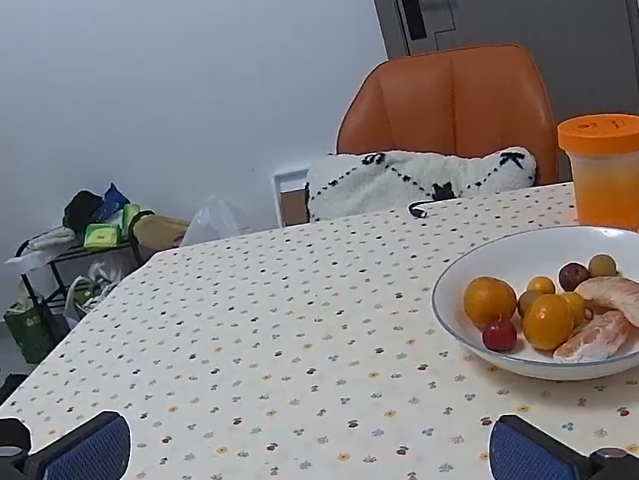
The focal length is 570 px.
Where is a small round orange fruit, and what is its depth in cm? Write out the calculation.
Position in the image: (489, 299)
Endpoints: (464, 310), (513, 290)
Size in pixels = sqrt((513 - 464)**2 + (310 - 290)**2) = 53 px
True size ~ 4.0 cm
Depth = focal length * true size / size in pixels = 570 * 4.0 / 53 = 43.0 cm
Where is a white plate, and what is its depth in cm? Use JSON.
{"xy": [523, 255], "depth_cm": 47.2}
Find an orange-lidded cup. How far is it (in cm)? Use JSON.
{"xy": [607, 146], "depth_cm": 47.6}
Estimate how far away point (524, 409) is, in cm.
34.0
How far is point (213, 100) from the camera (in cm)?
195.9
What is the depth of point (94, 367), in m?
0.55
